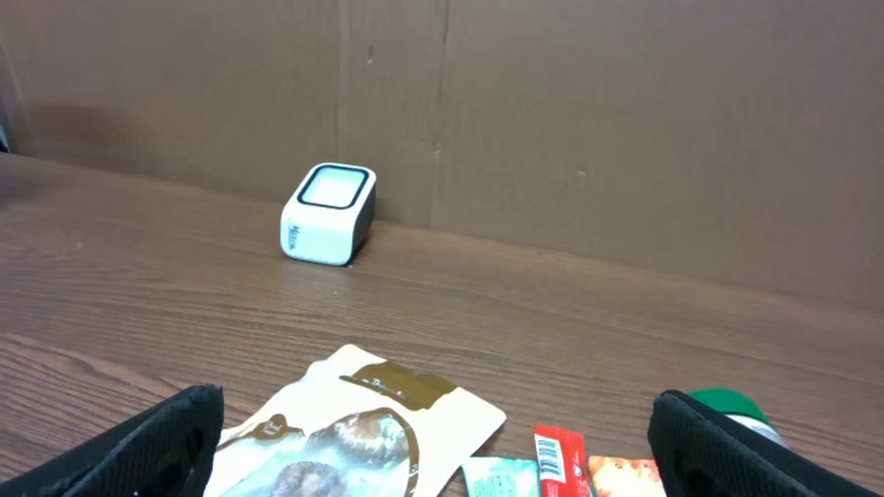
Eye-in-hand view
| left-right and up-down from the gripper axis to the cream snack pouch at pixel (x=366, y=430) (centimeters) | left: 4.6, down: 15.3 |
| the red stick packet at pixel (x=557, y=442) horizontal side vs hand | right |
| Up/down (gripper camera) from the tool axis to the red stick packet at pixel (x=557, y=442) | down |
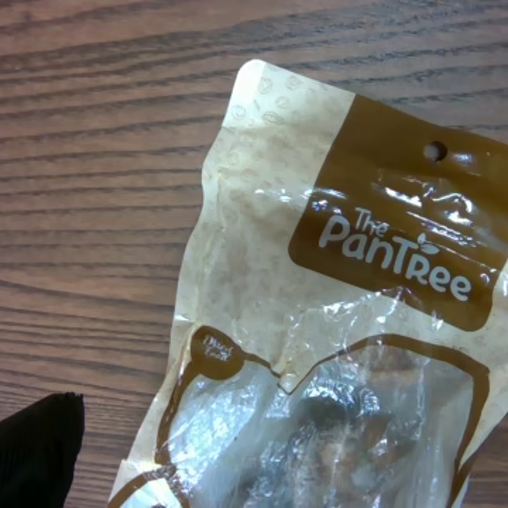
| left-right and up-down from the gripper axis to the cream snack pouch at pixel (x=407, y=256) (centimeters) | right: 3.4, up: 0.7 |
